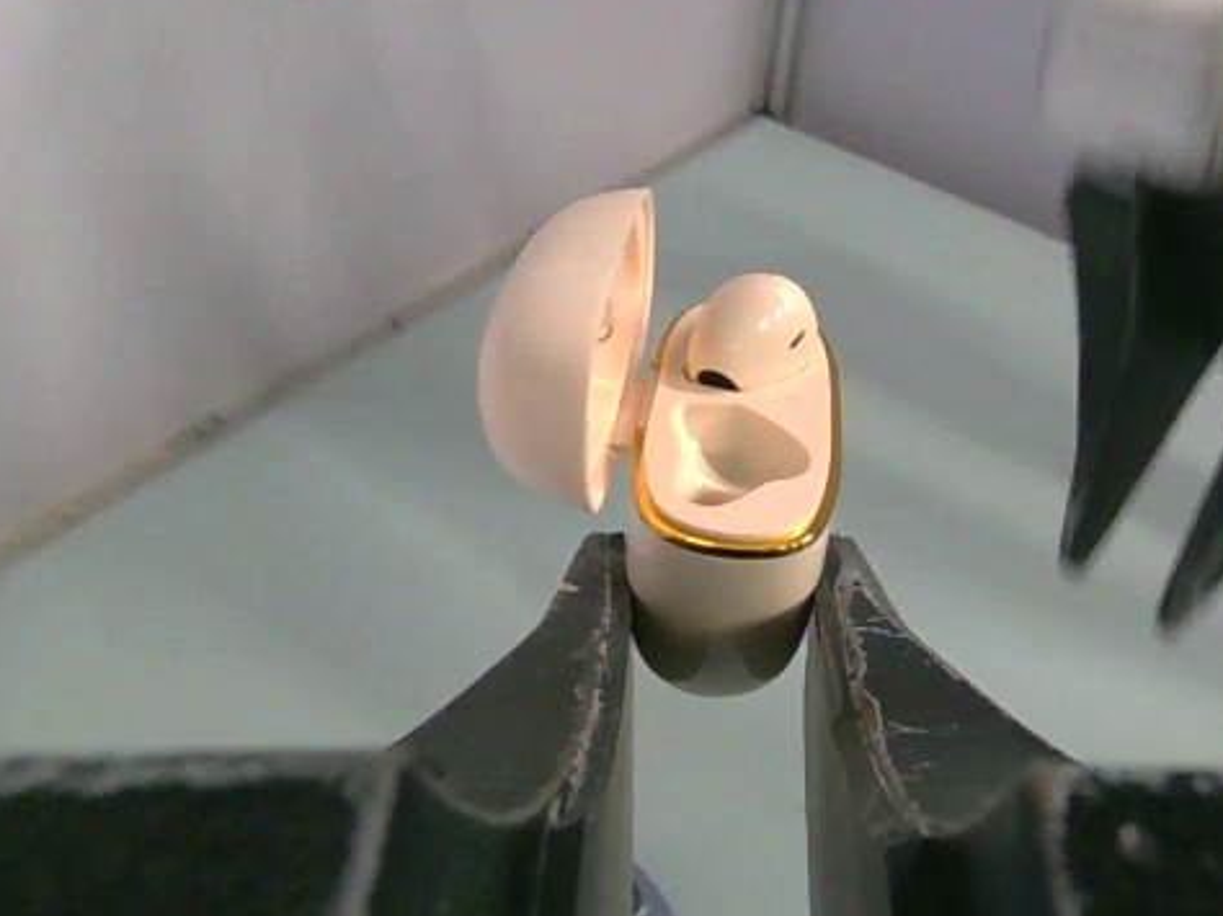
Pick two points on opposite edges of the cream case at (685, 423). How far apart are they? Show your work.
Real size ~ 5.0 cm
Edge pixels: (542, 227), (810, 594)
Size in pixels = sqrt((810 - 542)**2 + (594 - 227)**2) = 454 px
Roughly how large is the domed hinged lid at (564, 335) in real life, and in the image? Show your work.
Real size ~ 3.4 cm
Edge pixels: (540, 491), (586, 201)
Size in pixels = sqrt((586 - 540)**2 + (491 - 201)**2) = 294 px
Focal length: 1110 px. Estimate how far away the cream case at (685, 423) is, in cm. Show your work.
Depth = focal length * real size / size in pixels = 1110 * 5.0 / 454 = 12.2 cm
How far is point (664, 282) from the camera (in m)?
0.737
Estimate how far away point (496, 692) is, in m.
0.093
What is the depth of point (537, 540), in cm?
56.2
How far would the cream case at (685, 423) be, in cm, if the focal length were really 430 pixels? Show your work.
Depth = focal length * real size / size in pixels = 430 * 5.0 / 454 = 4.7 cm
